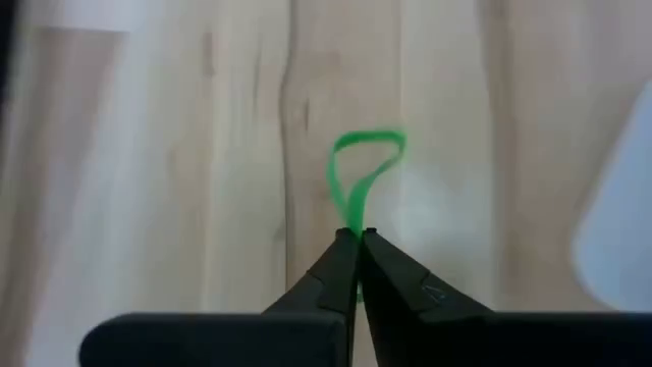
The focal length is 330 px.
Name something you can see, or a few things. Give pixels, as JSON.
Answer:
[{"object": "green rubber band", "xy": [363, 174]}]

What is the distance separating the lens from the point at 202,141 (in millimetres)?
156

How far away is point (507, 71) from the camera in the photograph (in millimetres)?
164

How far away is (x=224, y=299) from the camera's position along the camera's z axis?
0.147m

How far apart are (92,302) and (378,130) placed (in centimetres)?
15.2

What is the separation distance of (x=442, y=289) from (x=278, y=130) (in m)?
0.113

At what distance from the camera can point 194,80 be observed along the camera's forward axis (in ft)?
0.523

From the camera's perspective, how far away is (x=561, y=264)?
6.01 inches

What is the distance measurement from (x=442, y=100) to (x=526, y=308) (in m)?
0.105

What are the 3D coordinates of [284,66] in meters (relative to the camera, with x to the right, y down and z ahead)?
(-0.022, -0.059, 0.162)

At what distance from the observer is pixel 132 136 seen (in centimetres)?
15.5

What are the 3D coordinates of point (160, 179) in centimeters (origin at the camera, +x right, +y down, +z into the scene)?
(-7.9, -0.3, 15.3)

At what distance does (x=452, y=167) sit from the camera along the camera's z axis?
0.157 metres

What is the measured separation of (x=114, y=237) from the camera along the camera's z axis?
15.0 cm

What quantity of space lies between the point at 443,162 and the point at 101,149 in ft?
0.533
